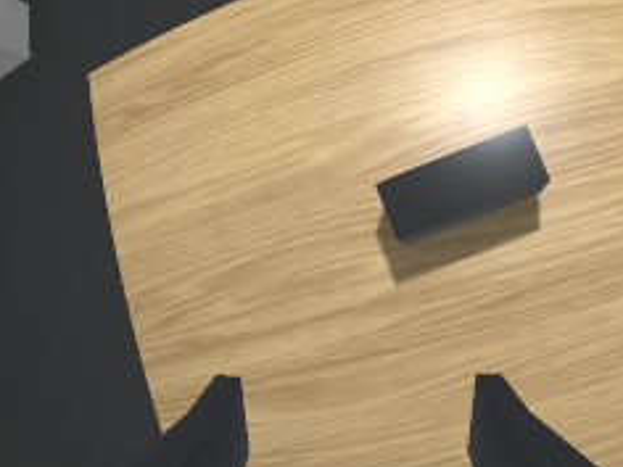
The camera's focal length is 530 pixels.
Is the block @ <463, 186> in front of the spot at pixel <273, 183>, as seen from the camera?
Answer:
yes
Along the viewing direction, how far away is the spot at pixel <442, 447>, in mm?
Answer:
I'd estimate 362 mm.
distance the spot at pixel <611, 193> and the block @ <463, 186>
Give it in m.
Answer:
Best guess: 0.123 m.
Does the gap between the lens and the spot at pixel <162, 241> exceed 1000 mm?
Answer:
no
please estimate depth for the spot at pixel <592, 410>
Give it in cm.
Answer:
Its depth is about 33.2 cm.
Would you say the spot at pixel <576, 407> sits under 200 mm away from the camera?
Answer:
no
